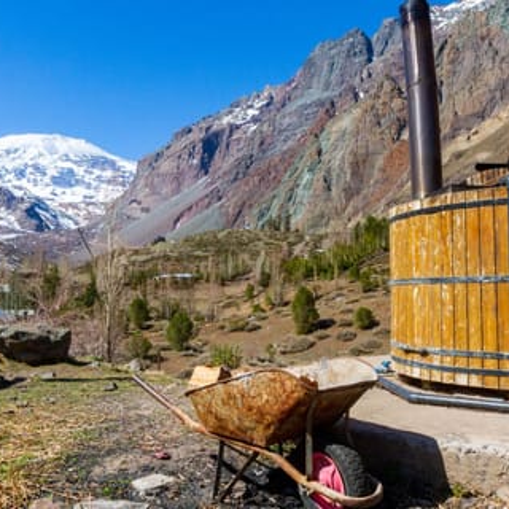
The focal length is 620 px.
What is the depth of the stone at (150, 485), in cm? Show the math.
Edge pixels: (133, 489), (174, 477)
Actual span ≈ 29.5 cm
Apparent span = √((174 - 133)² + (489 - 477)²) = 43 px
Distance = focal length × actual span / apparent span = 620 × 29.5 / 43 = 425.3 cm
